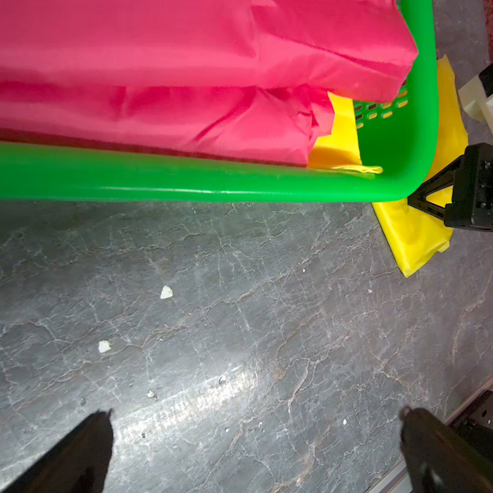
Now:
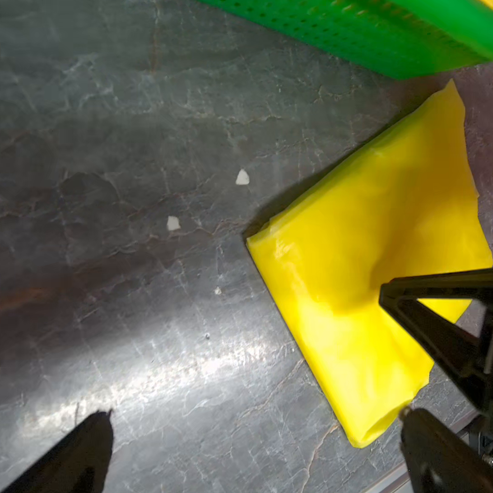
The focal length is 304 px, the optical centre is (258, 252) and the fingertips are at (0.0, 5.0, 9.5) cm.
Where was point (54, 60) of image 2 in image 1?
out of view
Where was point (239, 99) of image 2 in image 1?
[158, 228]
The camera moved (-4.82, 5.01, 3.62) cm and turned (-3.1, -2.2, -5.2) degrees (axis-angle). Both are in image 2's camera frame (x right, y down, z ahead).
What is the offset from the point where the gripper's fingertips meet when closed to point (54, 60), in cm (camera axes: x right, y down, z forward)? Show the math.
In image 1: out of view, so can't triangulate
Estimated depth ≈ 13.1 cm
Right of the camera ≈ -8.8 cm
Down from the camera ≈ -7.8 cm
From the fingertips = (right, down, depth) − fingertips = (-8.8, -7.8, 13.1) − (0.0, 5.0, 9.5) = (-8.8, -12.8, 3.6) cm
Between the fingers? no
